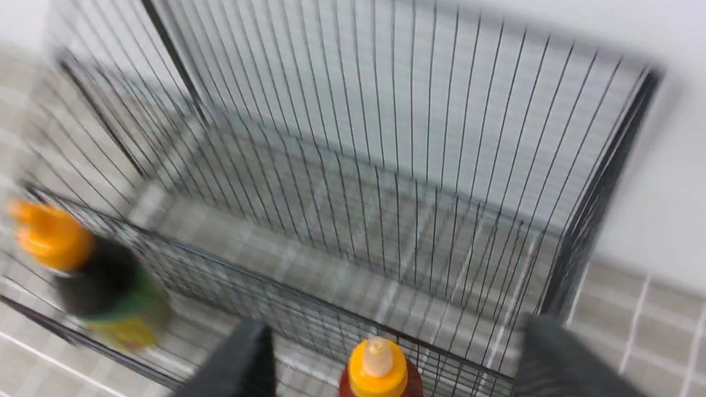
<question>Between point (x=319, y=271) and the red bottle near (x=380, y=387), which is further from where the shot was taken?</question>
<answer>Point (x=319, y=271).</answer>
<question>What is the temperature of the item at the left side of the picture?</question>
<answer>The photo cannot tell that.</answer>
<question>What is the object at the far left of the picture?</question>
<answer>A dark bottle with an orange top.</answer>
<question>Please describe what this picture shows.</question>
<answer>The picture shows black wire baskets on a light tiled surface, with a dark bottle with an orange top on the left and a red object with an orange top between two blurry dark gripper fingers.</answer>
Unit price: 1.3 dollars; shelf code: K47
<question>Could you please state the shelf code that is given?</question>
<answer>K47</answer>
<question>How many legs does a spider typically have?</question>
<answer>A spider typically has eight legs.</answer>
